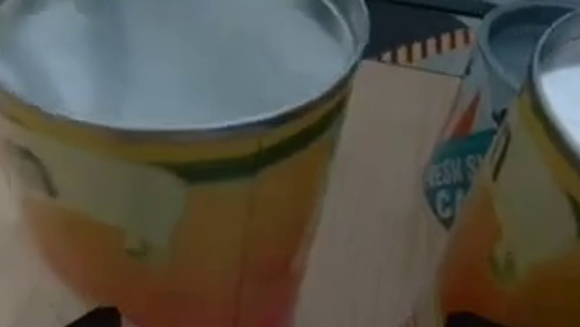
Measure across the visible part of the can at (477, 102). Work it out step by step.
Actual span ≈ 7.5 cm
Edges: (424, 199), (533, 2)
Span in pixels = sqrt((533 - 424)^2 + (199 - 2)^2) = 225 px
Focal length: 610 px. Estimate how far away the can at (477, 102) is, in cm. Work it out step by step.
Distance from the camera = focal length * actual span / span in pixels = 610 * 7.5 / 225 = 20.3 cm
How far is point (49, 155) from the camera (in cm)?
9.9
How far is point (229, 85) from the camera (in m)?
0.10
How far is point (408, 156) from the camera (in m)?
0.25
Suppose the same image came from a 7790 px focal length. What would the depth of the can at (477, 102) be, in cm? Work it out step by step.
Distance from the camera = focal length * actual span / span in pixels = 7790 * 7.5 / 225 = 259.7 cm
